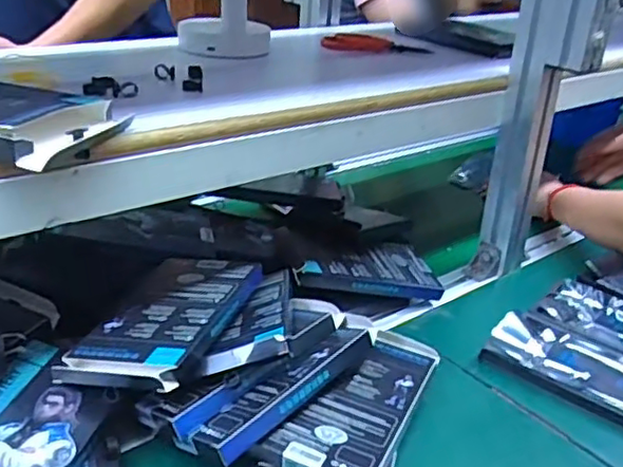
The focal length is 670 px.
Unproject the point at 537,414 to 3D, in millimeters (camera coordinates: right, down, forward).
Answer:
(197, 158, 580)

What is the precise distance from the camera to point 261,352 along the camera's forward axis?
49.6 centimetres

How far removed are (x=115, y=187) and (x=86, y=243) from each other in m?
0.176

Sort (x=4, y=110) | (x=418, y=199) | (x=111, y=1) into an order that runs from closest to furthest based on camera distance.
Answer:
(x=4, y=110) < (x=111, y=1) < (x=418, y=199)

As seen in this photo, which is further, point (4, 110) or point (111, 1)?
point (111, 1)

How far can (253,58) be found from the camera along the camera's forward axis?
0.728m

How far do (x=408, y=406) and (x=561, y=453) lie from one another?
13.6 cm

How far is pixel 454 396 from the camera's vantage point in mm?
584

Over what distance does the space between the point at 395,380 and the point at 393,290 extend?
0.151 m

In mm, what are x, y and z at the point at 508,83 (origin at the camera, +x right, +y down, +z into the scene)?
(211, -160, 712)

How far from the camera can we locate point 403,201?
1.574 meters

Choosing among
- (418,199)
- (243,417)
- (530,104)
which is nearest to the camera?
(243,417)

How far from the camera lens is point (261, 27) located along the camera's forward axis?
72.9 centimetres

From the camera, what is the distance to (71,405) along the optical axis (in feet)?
1.577

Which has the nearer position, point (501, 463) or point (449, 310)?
point (501, 463)

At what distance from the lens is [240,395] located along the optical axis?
503 mm

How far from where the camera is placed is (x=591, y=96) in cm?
136.5

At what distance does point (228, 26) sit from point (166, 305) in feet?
1.051

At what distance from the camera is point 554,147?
4.744ft

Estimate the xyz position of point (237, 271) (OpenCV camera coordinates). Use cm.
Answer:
(-6.6, 3.3, 59.2)

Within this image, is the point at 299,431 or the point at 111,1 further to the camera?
the point at 111,1

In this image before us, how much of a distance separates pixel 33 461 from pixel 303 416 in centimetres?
19.0

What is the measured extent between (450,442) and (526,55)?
0.400m
